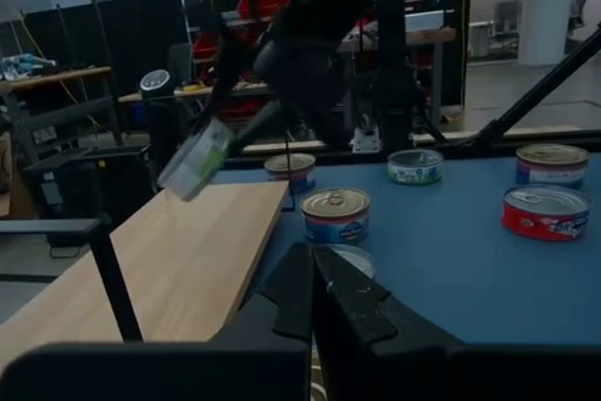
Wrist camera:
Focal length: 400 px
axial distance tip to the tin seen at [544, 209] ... 29.7 cm
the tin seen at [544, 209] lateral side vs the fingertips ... Right
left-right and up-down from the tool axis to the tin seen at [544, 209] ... Right 27.3 cm, then down 10.1 cm
